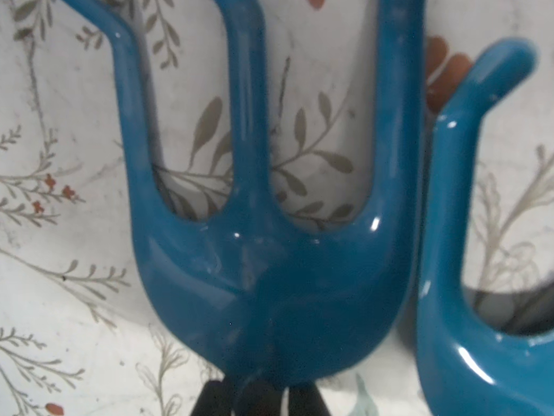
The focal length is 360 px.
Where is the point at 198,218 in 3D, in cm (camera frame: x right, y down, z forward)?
(-2.2, 0.3, 9.7)

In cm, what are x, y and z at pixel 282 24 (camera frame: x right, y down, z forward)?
(0.1, -3.8, 7.8)

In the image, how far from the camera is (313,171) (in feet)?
0.283

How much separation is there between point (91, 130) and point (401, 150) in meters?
0.080

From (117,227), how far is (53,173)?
0.081ft

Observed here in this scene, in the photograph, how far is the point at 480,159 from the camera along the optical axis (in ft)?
0.258

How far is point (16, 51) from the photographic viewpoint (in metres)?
0.093

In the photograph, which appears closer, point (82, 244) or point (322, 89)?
point (322, 89)

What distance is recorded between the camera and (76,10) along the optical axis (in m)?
0.086

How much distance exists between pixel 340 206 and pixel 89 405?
4.53 inches

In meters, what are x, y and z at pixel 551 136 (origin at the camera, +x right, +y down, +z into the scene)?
(0.054, -0.013, 0.075)

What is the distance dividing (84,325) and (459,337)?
111 millimetres

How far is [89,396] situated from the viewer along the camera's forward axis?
12.7 centimetres

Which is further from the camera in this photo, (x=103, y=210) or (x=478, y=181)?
(x=103, y=210)

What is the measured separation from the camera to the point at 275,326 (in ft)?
0.300

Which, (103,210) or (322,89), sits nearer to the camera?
(322,89)

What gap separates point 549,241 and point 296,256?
0.054 metres

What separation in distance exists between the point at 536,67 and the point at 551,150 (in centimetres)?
1.6

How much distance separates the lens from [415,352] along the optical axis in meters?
0.088

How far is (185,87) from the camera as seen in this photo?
0.284 ft

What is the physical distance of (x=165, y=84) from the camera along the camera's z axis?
0.087 metres
